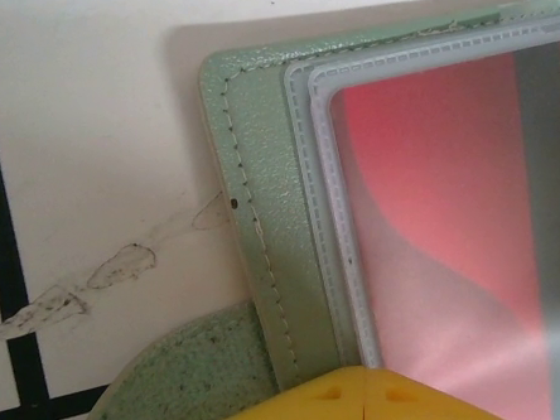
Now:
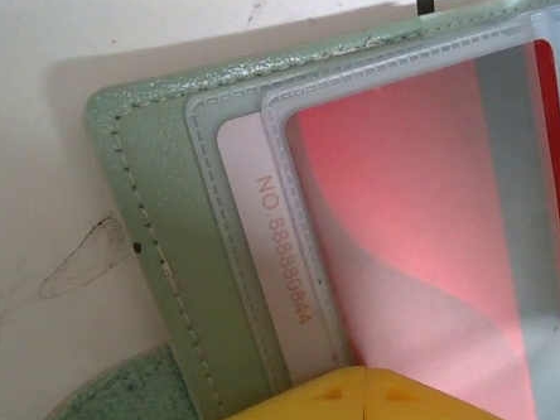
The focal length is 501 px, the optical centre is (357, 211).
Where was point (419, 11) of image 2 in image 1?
out of view
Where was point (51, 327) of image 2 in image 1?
[199, 256]
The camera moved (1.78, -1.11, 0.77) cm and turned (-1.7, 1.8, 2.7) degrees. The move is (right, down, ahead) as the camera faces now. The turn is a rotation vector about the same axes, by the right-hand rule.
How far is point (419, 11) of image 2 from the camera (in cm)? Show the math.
Same point in image 1: out of view, so can't triangulate
Depth ≈ 9.5 cm
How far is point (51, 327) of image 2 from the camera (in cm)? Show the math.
Same point in image 1: (199, 256)
Lens distortion: small
With the camera's turn undone = (199, 256) rotated by (1.7, -1.8, -2.7) degrees = (184, 249)
Disparity in x = 184 - 51 = 133 px
Pixels from centre = 184 - 357 = -173 px
Depth = (focal length × move right - pixels from centre × move ahead) / disparity = (501 × 1.78 - (-173) × 0.77) / 133 = (891.78 - (-133.21)) / 133 = 1024.99 / 133 = 7.7 cm
